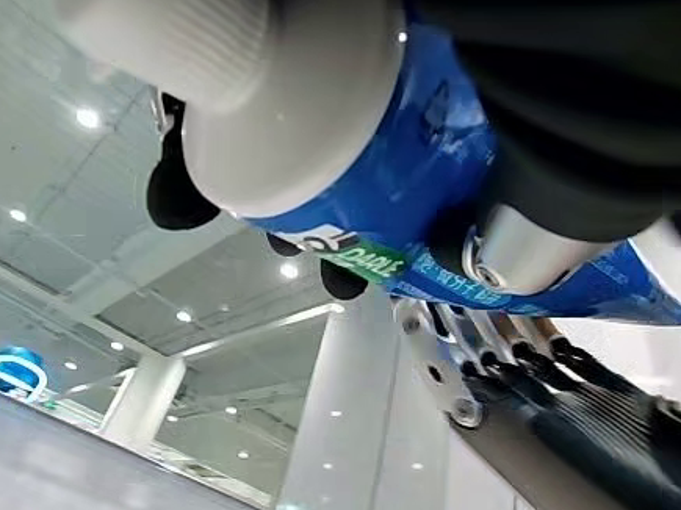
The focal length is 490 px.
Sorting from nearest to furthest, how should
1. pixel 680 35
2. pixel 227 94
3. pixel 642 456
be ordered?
pixel 680 35, pixel 227 94, pixel 642 456

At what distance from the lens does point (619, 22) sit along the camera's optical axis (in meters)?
0.04

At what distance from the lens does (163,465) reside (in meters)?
0.47

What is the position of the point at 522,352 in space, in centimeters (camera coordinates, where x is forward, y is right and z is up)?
(19.5, 7.2, -3.9)

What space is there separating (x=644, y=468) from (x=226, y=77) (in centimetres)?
15.5

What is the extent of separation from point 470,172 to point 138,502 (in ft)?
1.53

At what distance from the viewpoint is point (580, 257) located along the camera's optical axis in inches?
3.42

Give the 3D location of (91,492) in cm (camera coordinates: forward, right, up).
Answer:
(42.1, -20.8, -19.8)

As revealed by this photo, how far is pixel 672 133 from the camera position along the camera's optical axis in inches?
2.00

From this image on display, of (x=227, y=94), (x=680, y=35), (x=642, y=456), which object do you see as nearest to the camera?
(x=680, y=35)

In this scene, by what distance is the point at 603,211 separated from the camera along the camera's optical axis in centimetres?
6.5

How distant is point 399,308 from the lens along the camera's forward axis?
7.42 inches

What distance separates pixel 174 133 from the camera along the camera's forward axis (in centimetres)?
11.8

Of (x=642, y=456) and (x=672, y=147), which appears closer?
(x=672, y=147)

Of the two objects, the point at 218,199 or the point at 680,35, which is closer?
the point at 680,35

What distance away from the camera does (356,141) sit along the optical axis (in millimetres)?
72

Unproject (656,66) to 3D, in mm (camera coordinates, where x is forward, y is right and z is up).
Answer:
(47, 31, 18)

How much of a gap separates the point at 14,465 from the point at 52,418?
0.133ft

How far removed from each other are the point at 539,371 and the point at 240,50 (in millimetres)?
167

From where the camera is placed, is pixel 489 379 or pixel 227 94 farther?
pixel 489 379

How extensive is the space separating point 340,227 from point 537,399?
111mm

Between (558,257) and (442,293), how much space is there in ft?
0.13

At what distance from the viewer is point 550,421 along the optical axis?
15.6cm
